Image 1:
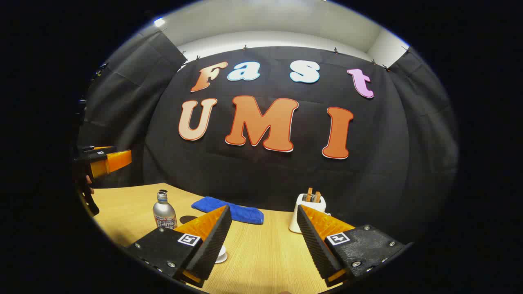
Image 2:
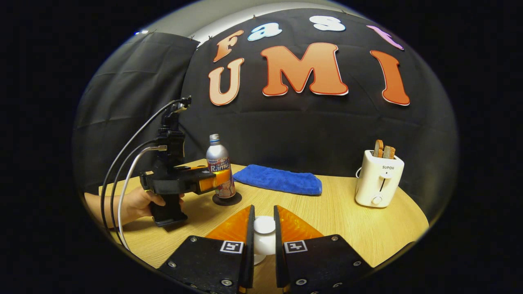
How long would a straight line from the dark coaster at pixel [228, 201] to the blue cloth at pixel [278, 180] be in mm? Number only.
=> 194
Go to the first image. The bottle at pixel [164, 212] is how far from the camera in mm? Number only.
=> 199
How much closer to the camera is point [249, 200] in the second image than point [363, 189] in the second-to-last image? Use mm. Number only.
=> 162
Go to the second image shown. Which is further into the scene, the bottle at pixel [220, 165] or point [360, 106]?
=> point [360, 106]
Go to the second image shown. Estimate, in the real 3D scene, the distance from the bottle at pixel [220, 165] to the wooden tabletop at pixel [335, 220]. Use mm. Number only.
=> 304
